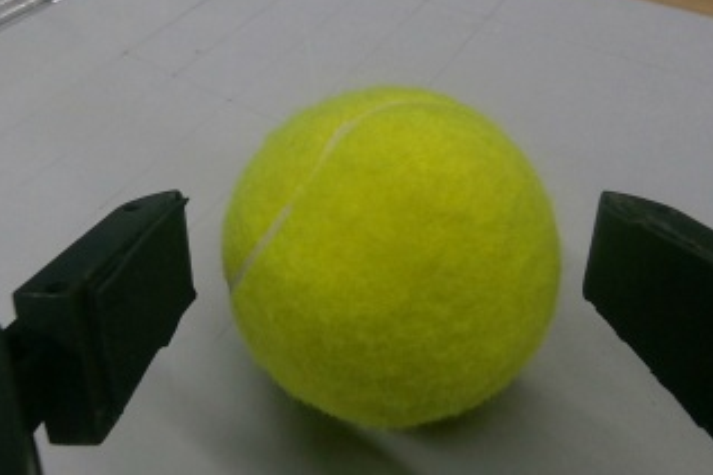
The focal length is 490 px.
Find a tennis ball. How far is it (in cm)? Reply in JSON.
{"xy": [392, 255], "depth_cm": 7.2}
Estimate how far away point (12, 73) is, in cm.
19.8
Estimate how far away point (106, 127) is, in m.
0.176
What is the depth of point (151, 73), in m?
0.195
